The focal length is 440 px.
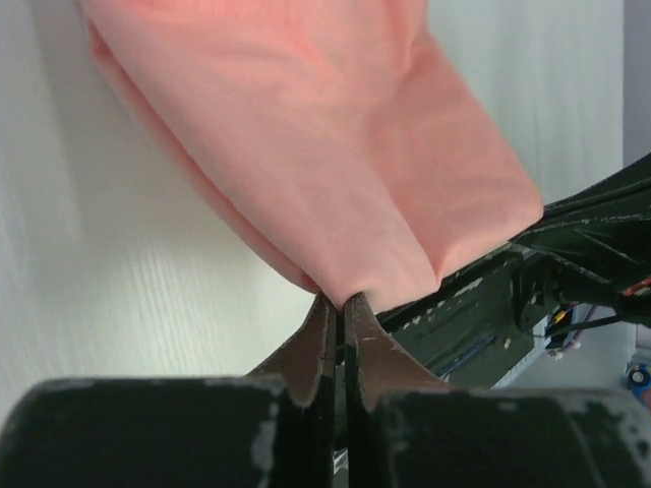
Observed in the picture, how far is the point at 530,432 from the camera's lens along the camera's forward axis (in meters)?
0.030

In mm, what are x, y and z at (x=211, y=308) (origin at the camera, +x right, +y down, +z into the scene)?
(-59, 34, 232)

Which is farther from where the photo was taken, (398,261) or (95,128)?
(95,128)

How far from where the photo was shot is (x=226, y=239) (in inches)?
9.19

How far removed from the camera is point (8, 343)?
179 mm

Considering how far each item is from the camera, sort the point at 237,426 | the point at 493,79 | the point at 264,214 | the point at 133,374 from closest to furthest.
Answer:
the point at 237,426, the point at 264,214, the point at 133,374, the point at 493,79

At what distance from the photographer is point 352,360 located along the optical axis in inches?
3.48

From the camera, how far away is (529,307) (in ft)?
1.419

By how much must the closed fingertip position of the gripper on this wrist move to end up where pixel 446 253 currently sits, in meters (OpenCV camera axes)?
(0.052, -0.014, 0.060)

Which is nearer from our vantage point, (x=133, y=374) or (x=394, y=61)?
(x=133, y=374)

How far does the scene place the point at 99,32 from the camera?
0.173 metres

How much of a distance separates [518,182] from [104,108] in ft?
0.702

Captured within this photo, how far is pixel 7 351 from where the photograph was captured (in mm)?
179

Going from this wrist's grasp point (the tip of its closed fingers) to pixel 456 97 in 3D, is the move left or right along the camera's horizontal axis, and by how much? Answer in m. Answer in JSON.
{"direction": "right", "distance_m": 0.074}

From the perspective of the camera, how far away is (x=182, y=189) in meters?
0.217

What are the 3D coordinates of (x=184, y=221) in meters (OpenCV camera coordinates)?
(-0.069, -0.011, 0.219)

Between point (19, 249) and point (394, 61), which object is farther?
point (394, 61)

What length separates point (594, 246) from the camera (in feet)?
0.887

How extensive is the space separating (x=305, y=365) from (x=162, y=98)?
0.122 m

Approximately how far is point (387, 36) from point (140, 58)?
6.34 inches

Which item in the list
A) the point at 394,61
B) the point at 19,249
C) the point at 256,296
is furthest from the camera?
the point at 394,61

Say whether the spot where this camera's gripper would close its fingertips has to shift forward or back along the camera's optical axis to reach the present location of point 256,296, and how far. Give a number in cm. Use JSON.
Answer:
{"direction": "forward", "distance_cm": 10.0}

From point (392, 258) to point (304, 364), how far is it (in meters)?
0.076

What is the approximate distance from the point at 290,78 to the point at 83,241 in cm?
12.3

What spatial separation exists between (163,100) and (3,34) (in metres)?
0.067

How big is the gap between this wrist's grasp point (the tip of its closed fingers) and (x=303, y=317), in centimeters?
12.6

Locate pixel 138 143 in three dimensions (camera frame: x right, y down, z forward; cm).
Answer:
(-8.4, -4.5, 20.2)
